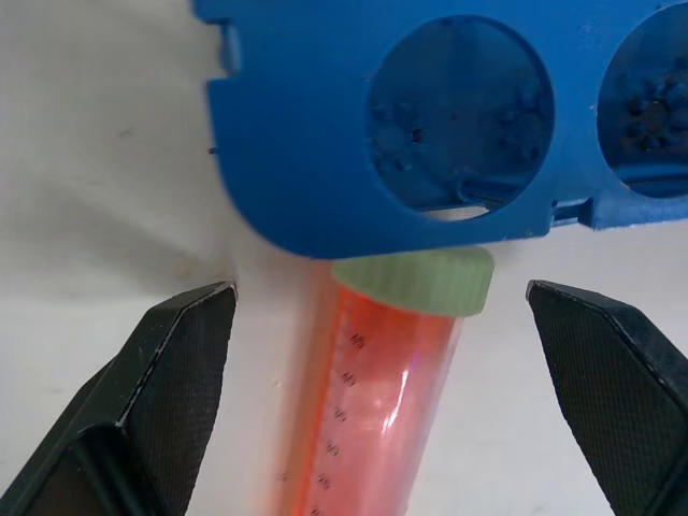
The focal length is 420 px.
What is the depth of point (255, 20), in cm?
6.5
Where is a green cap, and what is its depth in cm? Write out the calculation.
Pixel: (443, 282)
Opposite edges: (352, 289), (489, 280)
Size in the image = sqrt((489 - 352)^2 + (289 - 280)^2) = 137 px
Physical size: about 3.3 cm
Distance from the camera = focal length * physical size / size in the image = 420 * 3.3 / 137 = 10.1 cm
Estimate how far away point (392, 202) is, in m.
0.07
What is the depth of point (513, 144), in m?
0.08
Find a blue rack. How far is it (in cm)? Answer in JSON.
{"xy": [347, 129], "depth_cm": 6.9}
